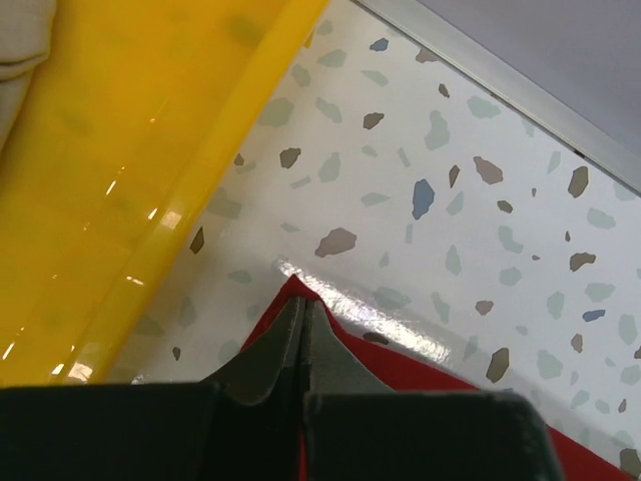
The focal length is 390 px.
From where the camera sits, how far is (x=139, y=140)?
7.10 inches

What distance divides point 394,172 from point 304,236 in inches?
2.32

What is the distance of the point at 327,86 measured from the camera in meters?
0.202

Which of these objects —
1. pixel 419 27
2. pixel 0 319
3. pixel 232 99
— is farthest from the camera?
pixel 419 27

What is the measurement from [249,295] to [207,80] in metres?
0.106

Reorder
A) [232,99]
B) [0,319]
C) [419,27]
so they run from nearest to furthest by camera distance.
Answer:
1. [232,99]
2. [0,319]
3. [419,27]

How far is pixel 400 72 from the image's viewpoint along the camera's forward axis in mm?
210

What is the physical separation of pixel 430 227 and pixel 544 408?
126 millimetres

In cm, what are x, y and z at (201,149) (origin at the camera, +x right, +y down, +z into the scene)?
(-4.1, -3.1, 12.8)

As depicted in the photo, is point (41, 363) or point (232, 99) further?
point (41, 363)

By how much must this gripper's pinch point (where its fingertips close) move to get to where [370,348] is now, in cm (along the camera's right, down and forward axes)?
(3.0, 2.9, 5.2)

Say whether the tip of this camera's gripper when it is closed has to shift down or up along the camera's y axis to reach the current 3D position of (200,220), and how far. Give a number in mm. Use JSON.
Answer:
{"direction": "up", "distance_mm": 35}

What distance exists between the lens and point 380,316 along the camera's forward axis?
0.205 m

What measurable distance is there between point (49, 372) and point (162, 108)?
129 mm

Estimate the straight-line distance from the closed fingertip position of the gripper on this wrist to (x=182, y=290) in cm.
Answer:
7.1

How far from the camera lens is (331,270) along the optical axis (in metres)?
0.200

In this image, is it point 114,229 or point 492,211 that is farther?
point 492,211

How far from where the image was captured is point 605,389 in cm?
23.3

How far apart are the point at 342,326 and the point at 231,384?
0.130 meters

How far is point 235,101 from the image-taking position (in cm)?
13.0

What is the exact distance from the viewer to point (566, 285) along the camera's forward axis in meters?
0.229

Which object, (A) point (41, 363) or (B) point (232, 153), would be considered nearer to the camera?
(B) point (232, 153)

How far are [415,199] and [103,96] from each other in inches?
6.28

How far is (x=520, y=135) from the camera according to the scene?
0.225 metres

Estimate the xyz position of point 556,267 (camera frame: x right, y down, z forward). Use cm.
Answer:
(13.5, 1.4, 22.8)

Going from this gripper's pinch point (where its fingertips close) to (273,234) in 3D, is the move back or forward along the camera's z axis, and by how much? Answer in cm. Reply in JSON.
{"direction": "forward", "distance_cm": 4.6}

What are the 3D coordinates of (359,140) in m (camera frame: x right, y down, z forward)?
(0.017, -0.054, 0.205)
